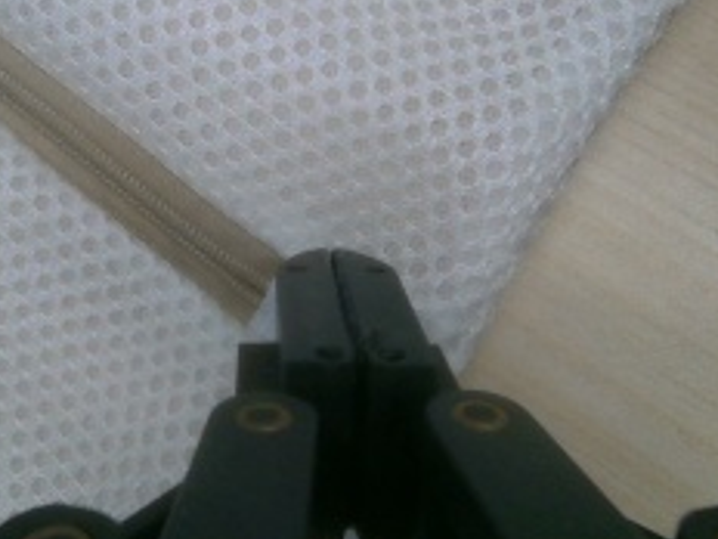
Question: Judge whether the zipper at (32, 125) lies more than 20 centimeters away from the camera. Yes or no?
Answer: No

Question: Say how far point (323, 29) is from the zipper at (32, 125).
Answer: Around 5.5 centimeters

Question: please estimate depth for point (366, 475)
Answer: Around 7.2 centimeters

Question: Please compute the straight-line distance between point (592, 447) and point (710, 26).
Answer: Around 6.9 centimeters

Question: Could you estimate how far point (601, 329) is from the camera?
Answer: Around 11.2 centimeters

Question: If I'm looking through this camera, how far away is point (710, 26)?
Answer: Around 11.3 centimeters

